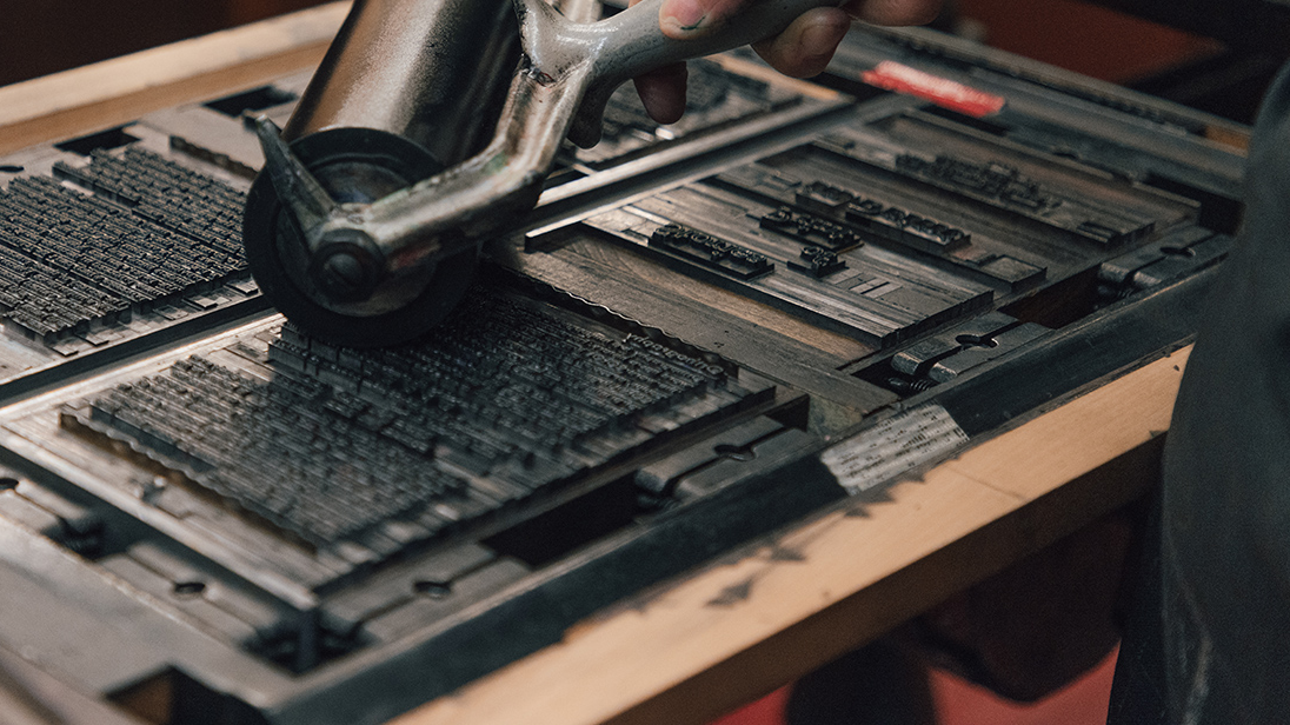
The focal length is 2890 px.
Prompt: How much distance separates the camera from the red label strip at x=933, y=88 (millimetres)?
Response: around 1113mm

